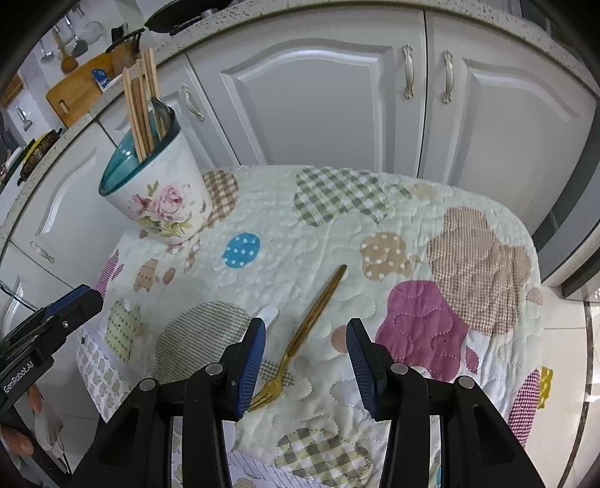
1. So which is further, the spot at pixel 377,414 or the spot at pixel 344,237? Reply in plain English.
The spot at pixel 344,237 sits farther back.
2. Find the distance between the spot at pixel 217,351 and the camera. Round it. Reply in plain English.
I'd say 18 cm.
3. Which of these two is further from the camera: the spot at pixel 323,309, the spot at pixel 324,82? Reply in plain English.
My answer is the spot at pixel 324,82.
4. Find the distance between the spot at pixel 332,238 and the camera. Round it. Reply in plain English.
It's about 21 cm away.
5. In this picture, how far from the camera is the spot at pixel 257,80? Round it. Reply in plain English.
It's about 33 cm away.
